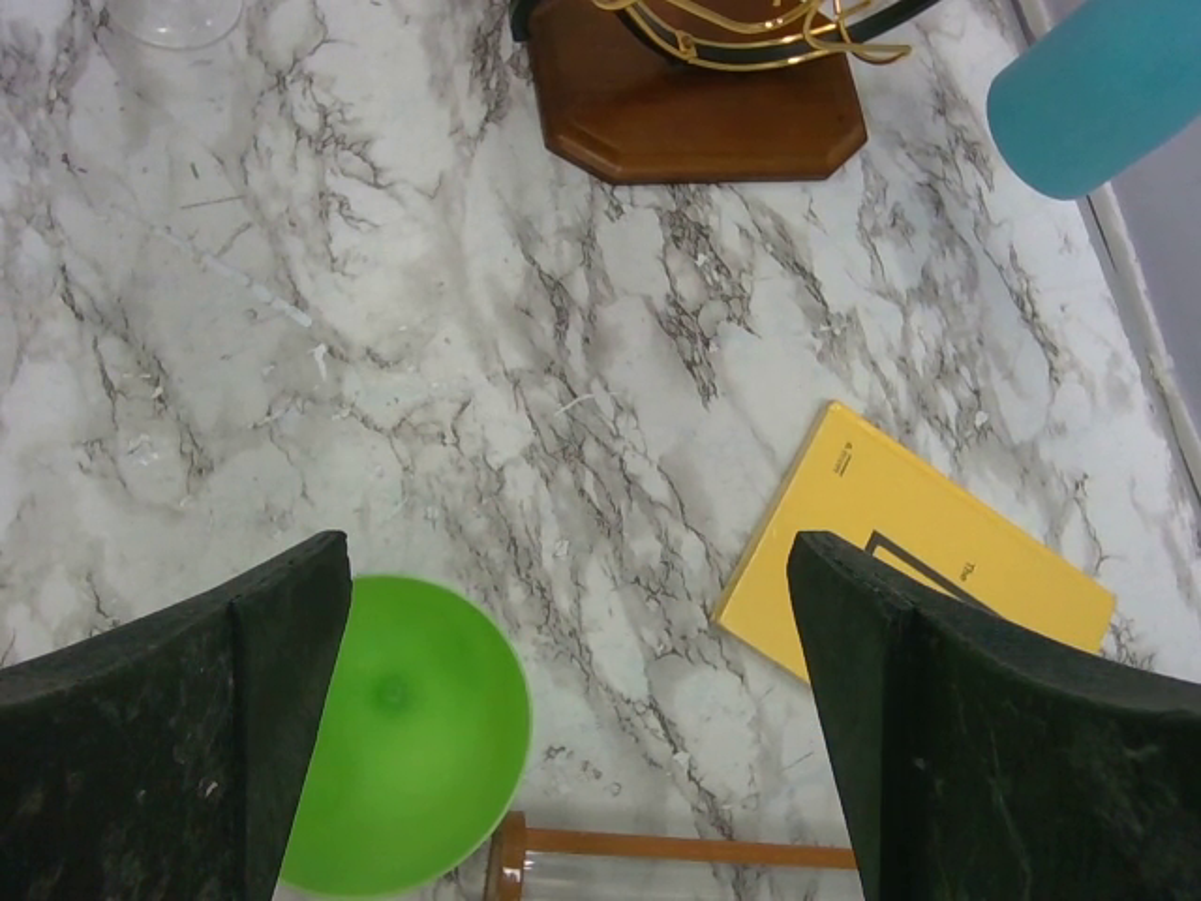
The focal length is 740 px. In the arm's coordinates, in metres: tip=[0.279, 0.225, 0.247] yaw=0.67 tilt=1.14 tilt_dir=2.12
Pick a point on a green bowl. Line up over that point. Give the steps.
Green bowl: pixel (423, 736)
Spot straight below the gripper: (469, 604)
Gap right in the image ≈ -0.022 m
Gap up in the image ≈ -0.052 m
Image right, in the arm's axes = (cos(yaw), sin(yaw)) = (cos(0.67), sin(0.67)) = (0.784, 0.621)
Image up, in the arm's axes = (-sin(yaw), cos(yaw)) = (-0.621, 0.784)
Move = gap right * image right + gap up * image up = -0.022 * (0.784, 0.621) + (-0.052) * (-0.621, 0.784) = (0.015, -0.054) m
Target = tip + move = (0.279, 0.225) + (0.015, -0.054) = (0.294, 0.171) m
Distance to move = sqrt(0.015^2 + (-0.054)^2) = 0.056 m
Lined up already (within 0.02 m)? 0.056 >= 0.02, so no
